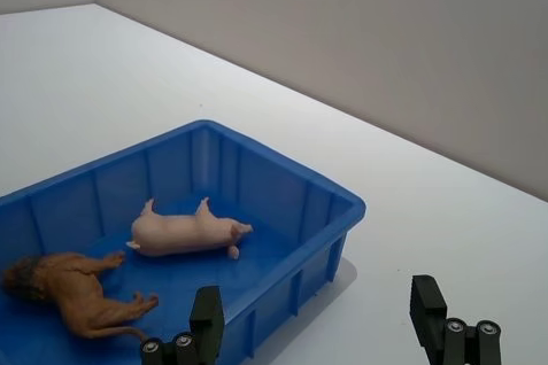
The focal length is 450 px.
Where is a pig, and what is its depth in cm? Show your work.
Position in the image: (192, 231)
Opposite edges: (133, 226), (252, 229)
Apparent size = sqrt((252 - 133)^2 + (229 - 226)^2) = 119 px
Real size: about 9.5 cm
Depth = focal length * real size / apparent size = 450 * 9.5 / 119 = 35.9 cm
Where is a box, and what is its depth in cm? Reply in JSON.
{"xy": [284, 191], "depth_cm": 38.1}
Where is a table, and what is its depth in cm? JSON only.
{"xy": [317, 321], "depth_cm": 33.3}
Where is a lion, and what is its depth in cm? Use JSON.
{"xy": [77, 294], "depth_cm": 28.2}
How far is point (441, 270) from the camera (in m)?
0.397
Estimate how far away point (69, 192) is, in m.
0.322
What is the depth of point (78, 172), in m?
0.324
